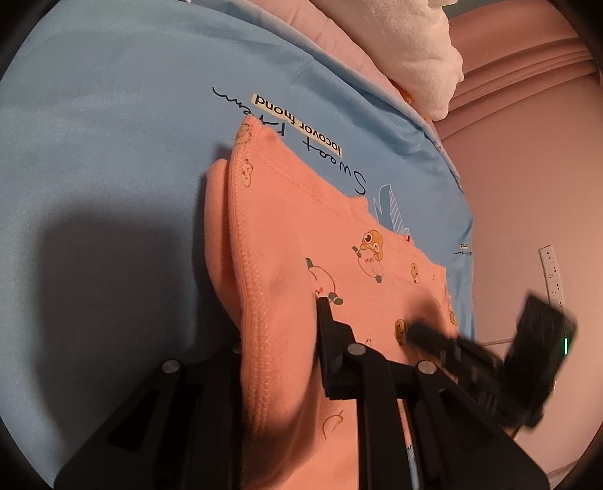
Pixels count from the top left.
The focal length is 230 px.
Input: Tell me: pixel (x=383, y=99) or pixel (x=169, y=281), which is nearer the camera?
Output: pixel (x=169, y=281)
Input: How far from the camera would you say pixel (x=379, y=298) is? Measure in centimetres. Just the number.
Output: 18.3
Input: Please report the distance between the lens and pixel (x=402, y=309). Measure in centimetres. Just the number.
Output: 20.2
